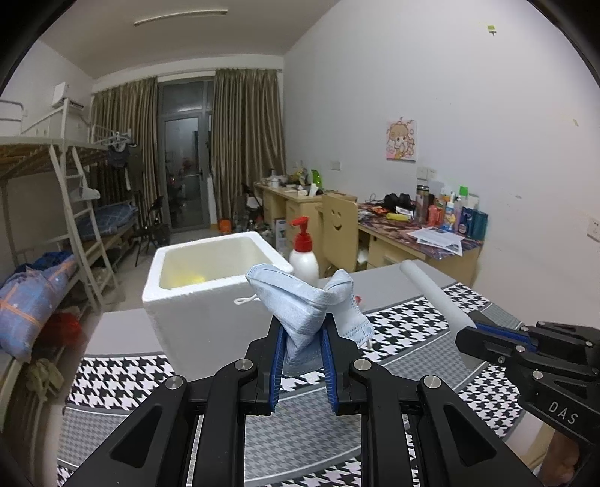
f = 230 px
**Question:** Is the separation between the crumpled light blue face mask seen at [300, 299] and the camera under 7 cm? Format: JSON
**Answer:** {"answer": false}

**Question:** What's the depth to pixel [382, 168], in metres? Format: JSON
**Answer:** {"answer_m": 1.618}

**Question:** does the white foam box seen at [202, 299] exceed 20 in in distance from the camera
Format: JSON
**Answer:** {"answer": false}

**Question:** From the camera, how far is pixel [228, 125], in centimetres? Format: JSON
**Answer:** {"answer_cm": 304.8}

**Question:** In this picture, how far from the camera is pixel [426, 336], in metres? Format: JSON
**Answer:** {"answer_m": 0.368}

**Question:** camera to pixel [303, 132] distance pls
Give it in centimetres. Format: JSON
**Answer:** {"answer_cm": 278.3}

